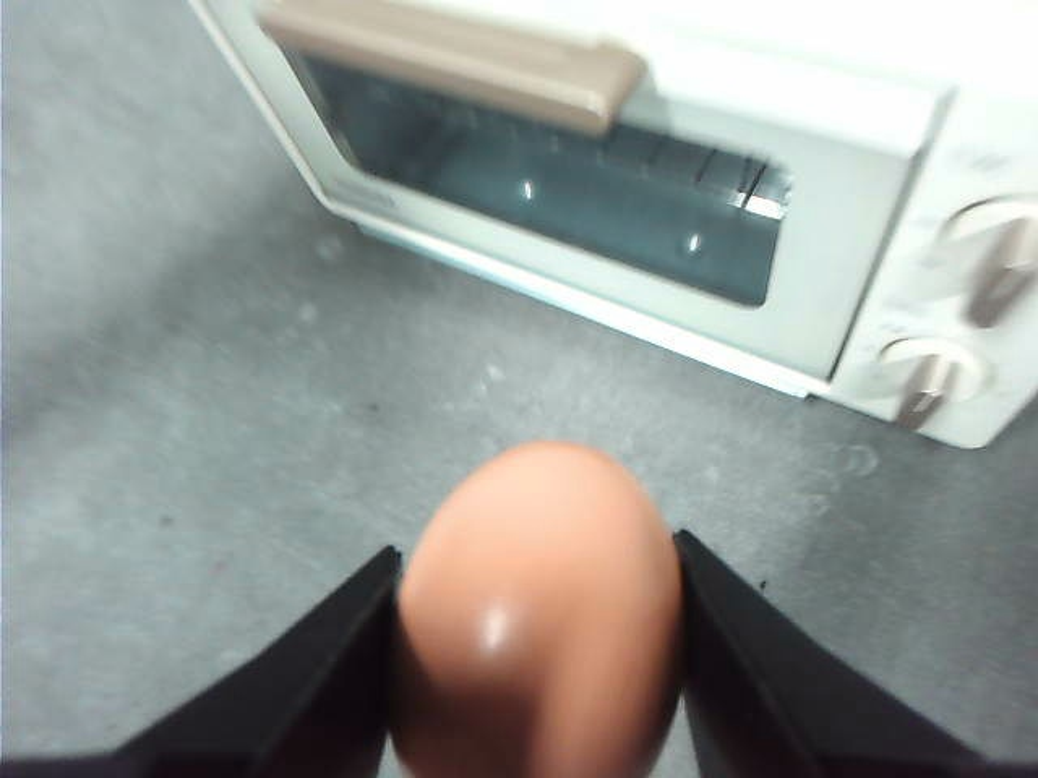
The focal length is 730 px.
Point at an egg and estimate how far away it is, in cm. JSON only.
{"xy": [539, 644], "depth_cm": 8.9}
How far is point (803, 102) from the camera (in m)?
0.203
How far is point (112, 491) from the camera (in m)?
0.401
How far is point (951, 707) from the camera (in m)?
0.292
